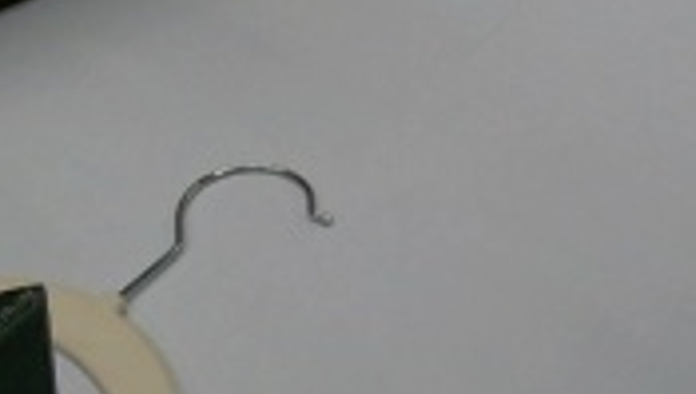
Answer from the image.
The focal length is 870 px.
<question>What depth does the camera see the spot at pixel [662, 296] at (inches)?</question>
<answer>In this image, the depth of the spot at pixel [662, 296] is roughly 9.9 inches.</answer>
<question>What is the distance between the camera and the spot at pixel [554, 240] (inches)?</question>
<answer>The camera is separated from the spot at pixel [554, 240] by 10.7 inches.</answer>
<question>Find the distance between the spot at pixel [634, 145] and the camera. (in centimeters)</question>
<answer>The spot at pixel [634, 145] sits 30.7 centimeters from the camera.</answer>
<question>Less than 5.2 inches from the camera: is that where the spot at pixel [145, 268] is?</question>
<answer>no</answer>
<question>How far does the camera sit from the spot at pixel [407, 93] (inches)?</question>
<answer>The spot at pixel [407, 93] lies at roughly 13.4 inches from the camera.</answer>
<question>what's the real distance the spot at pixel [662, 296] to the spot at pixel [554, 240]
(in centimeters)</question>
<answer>The distance of the spot at pixel [662, 296] from the spot at pixel [554, 240] is about 3.7 centimeters.</answer>
